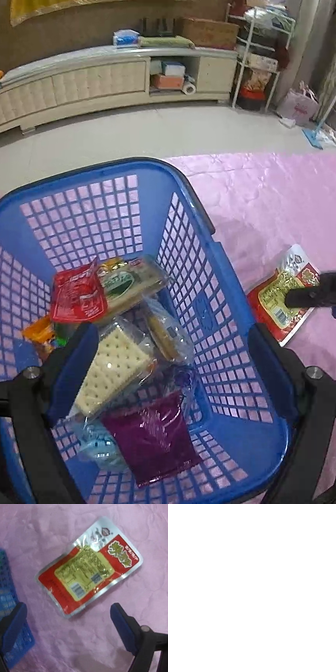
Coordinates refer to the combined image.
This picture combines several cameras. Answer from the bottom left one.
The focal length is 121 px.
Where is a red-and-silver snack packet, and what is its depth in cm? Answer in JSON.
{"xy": [88, 565], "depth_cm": 16.2}
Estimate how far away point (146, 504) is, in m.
0.134
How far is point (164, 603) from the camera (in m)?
0.127
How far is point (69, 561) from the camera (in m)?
0.170
